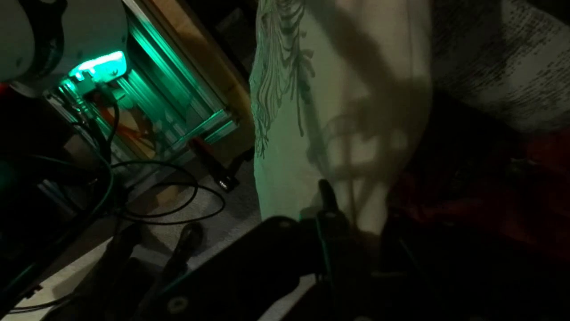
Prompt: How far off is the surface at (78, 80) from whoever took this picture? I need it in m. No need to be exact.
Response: Around 0.44 meters.

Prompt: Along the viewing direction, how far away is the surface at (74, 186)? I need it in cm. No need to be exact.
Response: Around 55 centimeters.

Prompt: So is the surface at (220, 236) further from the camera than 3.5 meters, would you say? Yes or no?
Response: No.

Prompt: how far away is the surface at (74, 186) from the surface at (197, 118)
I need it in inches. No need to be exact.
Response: Around 10 inches.

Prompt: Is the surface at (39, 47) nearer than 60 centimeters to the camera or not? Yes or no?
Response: Yes.

